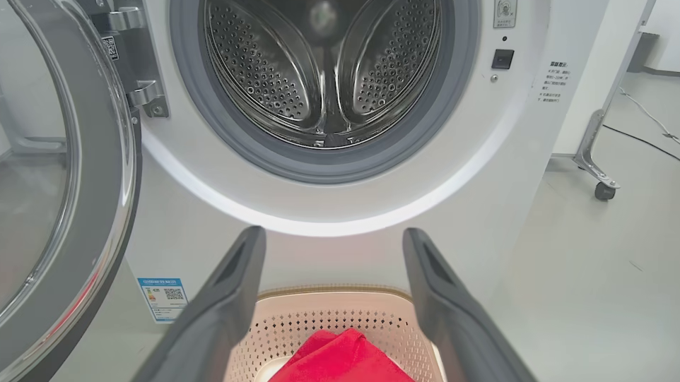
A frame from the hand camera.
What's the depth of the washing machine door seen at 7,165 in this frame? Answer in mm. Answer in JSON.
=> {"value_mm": 220}
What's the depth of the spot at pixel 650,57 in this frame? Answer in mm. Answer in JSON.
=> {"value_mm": 2640}
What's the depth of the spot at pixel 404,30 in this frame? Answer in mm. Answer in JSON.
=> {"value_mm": 672}
